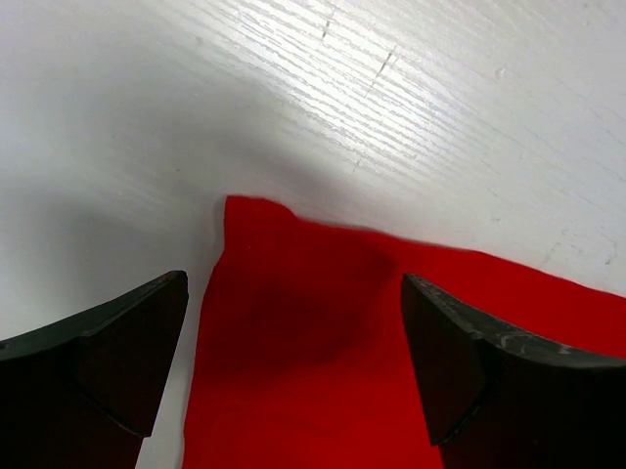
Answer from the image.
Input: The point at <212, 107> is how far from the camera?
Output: ~14.0cm
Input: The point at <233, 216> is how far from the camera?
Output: ~15.3cm
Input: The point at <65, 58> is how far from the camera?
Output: ~12.9cm
